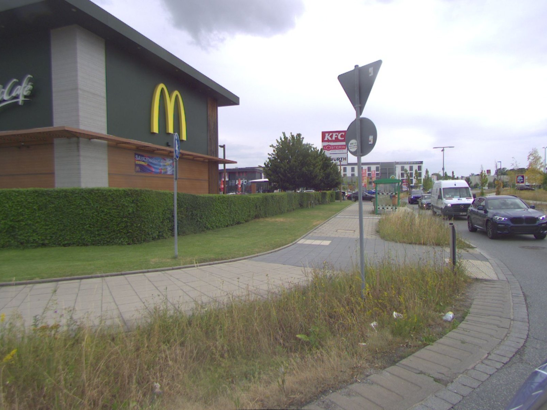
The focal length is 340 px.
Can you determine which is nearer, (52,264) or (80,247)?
(52,264)

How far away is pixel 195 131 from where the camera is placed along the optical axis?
954 inches

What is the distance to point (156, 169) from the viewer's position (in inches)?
790

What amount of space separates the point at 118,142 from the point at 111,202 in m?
7.97

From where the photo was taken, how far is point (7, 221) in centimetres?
926

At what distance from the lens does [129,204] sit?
10444 millimetres

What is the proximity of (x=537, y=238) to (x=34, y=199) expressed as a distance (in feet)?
55.5

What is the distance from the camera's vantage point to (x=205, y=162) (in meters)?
25.5

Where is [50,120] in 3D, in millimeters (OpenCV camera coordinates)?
(-10240, -3730, 15535)

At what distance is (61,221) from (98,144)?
24.2 feet

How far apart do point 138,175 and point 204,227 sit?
7066 mm

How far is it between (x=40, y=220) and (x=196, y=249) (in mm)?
4507

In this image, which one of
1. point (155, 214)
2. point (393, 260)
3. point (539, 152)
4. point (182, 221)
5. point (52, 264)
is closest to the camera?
point (52, 264)

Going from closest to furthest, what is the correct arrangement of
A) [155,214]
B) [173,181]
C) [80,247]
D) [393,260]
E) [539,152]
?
[393,260] < [80,247] < [155,214] < [173,181] < [539,152]

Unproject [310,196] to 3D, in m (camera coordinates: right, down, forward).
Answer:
(3.55, -0.80, 32.75)

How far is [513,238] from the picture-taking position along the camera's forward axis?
12994mm

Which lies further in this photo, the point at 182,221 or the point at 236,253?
the point at 182,221

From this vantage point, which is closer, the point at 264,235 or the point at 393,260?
the point at 393,260

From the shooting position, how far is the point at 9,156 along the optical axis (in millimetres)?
16378

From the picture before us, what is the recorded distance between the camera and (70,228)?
388 inches

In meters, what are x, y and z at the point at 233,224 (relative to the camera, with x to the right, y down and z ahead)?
(-1.86, 0.89, 15.72)

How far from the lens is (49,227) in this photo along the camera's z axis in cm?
966

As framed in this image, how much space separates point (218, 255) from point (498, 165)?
4936cm
